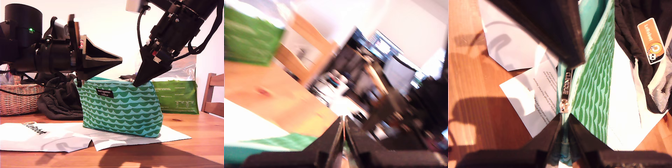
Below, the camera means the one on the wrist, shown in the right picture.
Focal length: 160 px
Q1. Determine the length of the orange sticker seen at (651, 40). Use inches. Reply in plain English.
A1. Roughly 3.9 in.

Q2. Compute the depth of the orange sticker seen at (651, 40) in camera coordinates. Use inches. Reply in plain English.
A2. About 13.6 in from the camera.

